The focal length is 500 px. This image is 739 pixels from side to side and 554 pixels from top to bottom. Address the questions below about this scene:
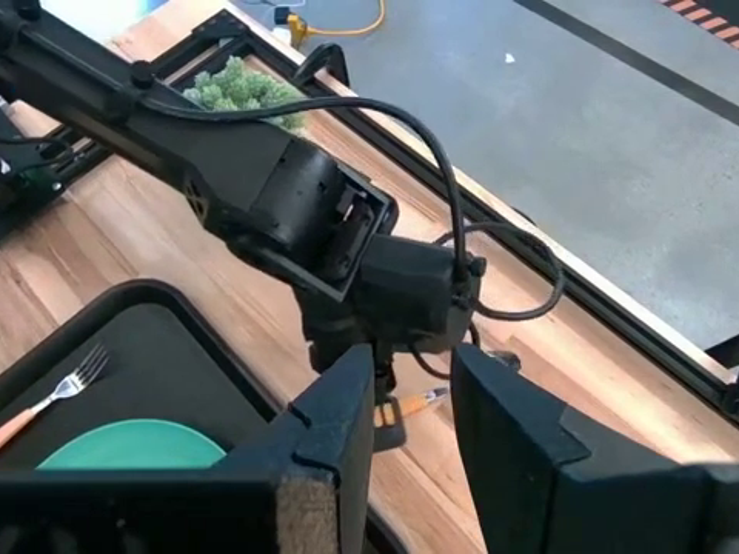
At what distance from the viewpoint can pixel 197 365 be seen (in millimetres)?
517

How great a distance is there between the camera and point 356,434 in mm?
71

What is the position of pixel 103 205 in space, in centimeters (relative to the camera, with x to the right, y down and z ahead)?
(-32.7, -8.8, 61.5)

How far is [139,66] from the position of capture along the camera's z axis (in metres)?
0.27

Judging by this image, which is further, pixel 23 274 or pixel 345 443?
pixel 23 274

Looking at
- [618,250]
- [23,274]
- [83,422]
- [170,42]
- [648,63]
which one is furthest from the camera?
[648,63]

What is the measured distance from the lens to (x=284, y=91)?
0.53 meters

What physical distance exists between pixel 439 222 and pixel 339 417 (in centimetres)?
51.3

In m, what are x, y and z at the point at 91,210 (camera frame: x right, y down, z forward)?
(-0.342, -0.082, 0.613)

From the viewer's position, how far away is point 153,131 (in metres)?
0.27

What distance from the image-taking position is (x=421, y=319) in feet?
0.99

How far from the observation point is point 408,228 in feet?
1.87

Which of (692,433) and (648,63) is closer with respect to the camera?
(692,433)

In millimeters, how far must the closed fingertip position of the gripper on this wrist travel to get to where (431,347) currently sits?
220

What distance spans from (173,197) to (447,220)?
13.09 inches

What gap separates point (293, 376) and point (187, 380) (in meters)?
0.11

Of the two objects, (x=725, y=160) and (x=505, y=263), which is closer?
(x=505, y=263)

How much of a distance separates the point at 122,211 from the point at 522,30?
172.6cm

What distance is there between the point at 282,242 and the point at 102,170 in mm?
484

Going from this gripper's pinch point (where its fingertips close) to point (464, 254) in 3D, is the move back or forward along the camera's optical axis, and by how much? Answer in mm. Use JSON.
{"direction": "forward", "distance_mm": 192}

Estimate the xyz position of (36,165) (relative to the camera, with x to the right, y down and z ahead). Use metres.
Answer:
(-0.407, -0.136, 0.607)

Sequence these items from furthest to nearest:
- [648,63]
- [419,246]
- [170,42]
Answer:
[648,63] > [170,42] > [419,246]

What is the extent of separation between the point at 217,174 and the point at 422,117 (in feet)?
5.08

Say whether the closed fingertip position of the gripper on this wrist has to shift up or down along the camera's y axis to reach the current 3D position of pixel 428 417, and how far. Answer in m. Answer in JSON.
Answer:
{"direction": "down", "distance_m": 0.117}

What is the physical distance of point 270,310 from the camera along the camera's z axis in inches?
21.32

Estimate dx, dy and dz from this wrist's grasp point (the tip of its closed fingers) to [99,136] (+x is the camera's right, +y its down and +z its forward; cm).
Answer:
(-15.8, -9.6, 16.3)

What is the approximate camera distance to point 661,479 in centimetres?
4.3
